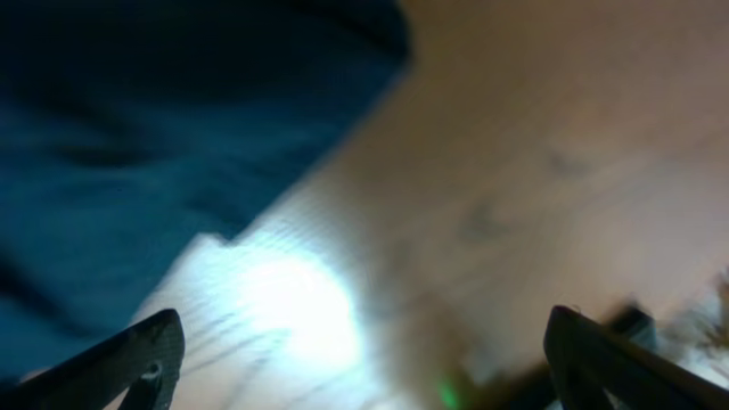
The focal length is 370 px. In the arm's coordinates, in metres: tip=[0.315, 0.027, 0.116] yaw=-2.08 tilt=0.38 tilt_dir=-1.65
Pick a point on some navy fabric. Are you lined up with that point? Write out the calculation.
Navy fabric: at (180, 100)
Where the gripper would land: (284, 206)
Error right in the picture ≈ -0.048 m
Error up in the picture ≈ 0.059 m
Picture right, in the arm's axes = (cos(yaw), sin(yaw)) = (cos(-2.08), sin(-2.08)) = (-0.487, -0.873)
Picture up, in the arm's axes = (-sin(yaw), cos(yaw)) = (0.873, -0.487)
Move = error right × picture right + error up × picture up = -0.048 × (-0.487, -0.873) + 0.059 × (0.873, -0.487) = (0.075, 0.013) m
Goal = tip + move = (0.315, 0.027) + (0.075, 0.013) = (0.390, 0.040) m
Length of the move = √(0.075² + 0.013²) = 0.076 m
Lined up (within 0.02 m)? 0.076 ≥ 0.02, so no
